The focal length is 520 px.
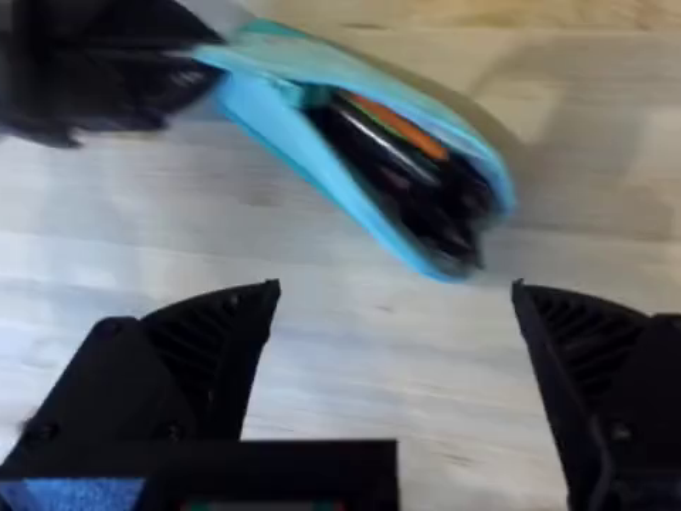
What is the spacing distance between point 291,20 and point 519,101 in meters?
0.18

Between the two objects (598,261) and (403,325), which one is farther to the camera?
(403,325)

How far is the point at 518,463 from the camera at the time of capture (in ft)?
1.36

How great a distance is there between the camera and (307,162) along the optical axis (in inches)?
13.40

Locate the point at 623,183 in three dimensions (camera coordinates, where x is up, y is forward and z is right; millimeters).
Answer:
(50, 342, 196)

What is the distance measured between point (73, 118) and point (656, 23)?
36.7 centimetres

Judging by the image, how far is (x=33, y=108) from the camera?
1.025 feet

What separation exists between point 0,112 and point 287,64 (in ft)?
0.55

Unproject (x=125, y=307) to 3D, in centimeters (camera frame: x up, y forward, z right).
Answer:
(-4.8, 50.9, -20.0)

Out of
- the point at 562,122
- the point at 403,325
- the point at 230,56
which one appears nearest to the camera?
the point at 230,56

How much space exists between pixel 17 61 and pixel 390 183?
22.8 centimetres

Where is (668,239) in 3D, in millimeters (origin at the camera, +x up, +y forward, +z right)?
(11, 340, 227)

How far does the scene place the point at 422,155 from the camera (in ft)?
1.12

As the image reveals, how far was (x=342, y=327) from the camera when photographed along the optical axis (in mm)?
439

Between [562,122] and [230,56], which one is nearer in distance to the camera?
[230,56]

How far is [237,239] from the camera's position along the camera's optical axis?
17.74 inches

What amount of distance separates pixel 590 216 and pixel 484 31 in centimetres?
14.9

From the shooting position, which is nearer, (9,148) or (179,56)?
(179,56)

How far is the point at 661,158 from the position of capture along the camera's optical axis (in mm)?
331

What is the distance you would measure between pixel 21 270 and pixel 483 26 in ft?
1.58

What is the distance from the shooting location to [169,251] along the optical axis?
47.7cm

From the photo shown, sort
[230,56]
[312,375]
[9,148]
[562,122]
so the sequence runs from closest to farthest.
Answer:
1. [230,56]
2. [562,122]
3. [312,375]
4. [9,148]

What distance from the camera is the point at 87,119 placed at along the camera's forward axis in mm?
324
